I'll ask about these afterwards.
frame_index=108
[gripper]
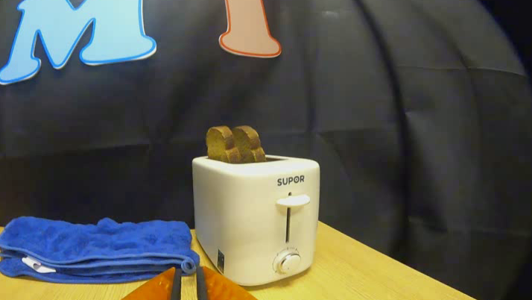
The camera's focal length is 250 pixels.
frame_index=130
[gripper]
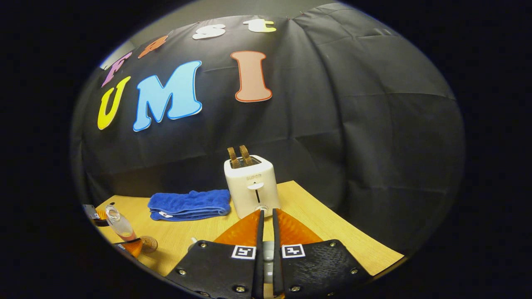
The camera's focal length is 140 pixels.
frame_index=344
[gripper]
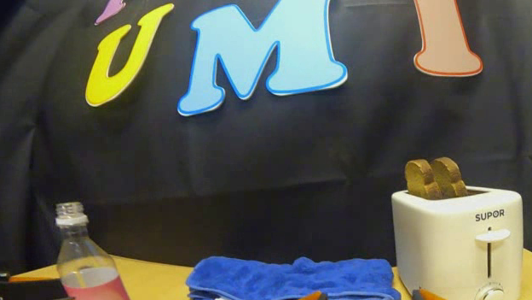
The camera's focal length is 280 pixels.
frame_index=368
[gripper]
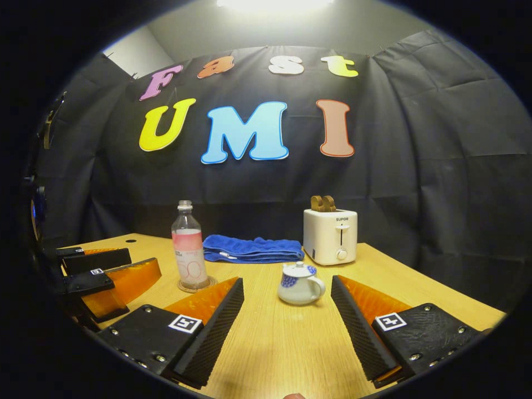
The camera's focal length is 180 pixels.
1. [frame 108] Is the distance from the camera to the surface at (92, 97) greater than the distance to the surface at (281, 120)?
No.
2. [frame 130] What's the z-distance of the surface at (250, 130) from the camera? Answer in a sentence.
From where the picture was taken, the surface at (250, 130) is about 52.1cm away.
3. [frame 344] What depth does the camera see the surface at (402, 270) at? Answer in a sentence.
The surface at (402, 270) sits 32.6cm from the camera.
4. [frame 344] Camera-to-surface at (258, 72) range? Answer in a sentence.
Relative to the camera, the surface at (258, 72) sits at a depth of 51.3cm.
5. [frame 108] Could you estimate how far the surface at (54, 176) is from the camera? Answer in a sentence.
Along the camera's viewing axis, the surface at (54, 176) is 31.6cm out.
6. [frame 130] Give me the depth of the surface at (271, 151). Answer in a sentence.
The depth of the surface at (271, 151) is 56.2cm.
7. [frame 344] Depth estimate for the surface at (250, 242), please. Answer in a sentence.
The surface at (250, 242) has a depth from the camera of 50.2cm.
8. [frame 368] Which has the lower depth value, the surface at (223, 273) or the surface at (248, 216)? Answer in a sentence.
In the depth comparison of the surface at (223, 273) and the surface at (248, 216), the closer one is the surface at (223, 273).
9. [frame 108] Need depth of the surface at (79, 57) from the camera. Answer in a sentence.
The surface at (79, 57) sits 32.5cm from the camera.
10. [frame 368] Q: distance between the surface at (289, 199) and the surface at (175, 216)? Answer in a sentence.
The segment joining the surface at (289, 199) and the surface at (175, 216) has a length of 47.7cm.
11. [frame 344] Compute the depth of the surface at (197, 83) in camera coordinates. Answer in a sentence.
The estimated depth of the surface at (197, 83) from the camera is 55.6cm.
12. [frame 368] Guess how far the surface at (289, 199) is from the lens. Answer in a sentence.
The distance between the lens and the surface at (289, 199) is 66.9cm.
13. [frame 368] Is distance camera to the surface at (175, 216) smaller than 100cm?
Yes.
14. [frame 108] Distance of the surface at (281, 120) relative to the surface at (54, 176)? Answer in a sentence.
The distance from the surface at (54, 176) to the surface at (281, 120) is 47.9cm.
